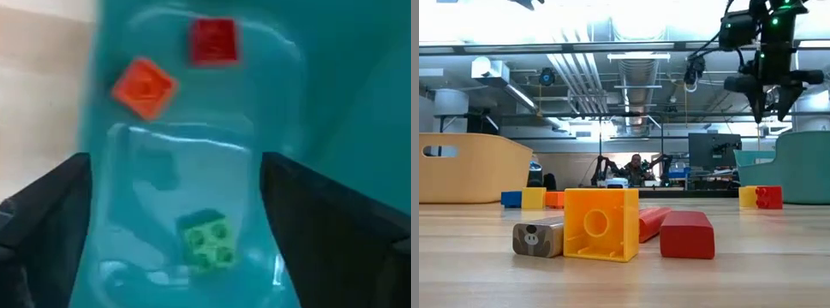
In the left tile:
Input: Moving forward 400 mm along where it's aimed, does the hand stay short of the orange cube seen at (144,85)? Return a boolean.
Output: False
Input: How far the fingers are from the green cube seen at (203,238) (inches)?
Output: 7 in.
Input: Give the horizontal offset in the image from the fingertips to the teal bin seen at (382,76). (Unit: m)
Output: Right: 0.13 m.
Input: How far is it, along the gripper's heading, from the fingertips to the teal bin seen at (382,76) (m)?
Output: 0.13 m.
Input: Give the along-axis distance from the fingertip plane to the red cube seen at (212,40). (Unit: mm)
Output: 176 mm.
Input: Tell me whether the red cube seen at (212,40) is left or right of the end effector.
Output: Right.
